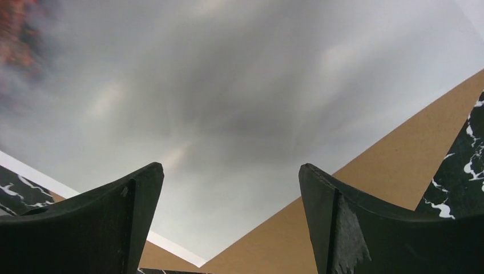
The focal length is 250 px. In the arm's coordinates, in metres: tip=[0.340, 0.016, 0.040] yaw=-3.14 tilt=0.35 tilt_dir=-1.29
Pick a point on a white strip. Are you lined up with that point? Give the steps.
White strip: pixel (9, 162)
Where the gripper would land: (234, 145)
Gap right in the picture ≈ -0.181 m
Gap up in the picture ≈ -0.025 m
Picture right, in the arm's axes = (cos(yaw), sin(yaw)) = (cos(-3.14), sin(-3.14)) = (-1.000, -0.002)
Picture up, in the arm's axes = (-sin(yaw), cos(yaw)) = (0.002, -1.000)
Move = gap right * picture right + gap up * picture up = -0.181 * (-1.000, -0.002) + (-0.025) * (0.002, -1.000) = (0.181, 0.025) m
Goal = tip + move = (0.340, 0.016) + (0.181, 0.025) = (0.521, 0.041) m
Distance to move = sqrt(0.181^2 + 0.025^2) = 0.183 m
Lined up (within 0.02 m)? 0.183 >= 0.02, so no
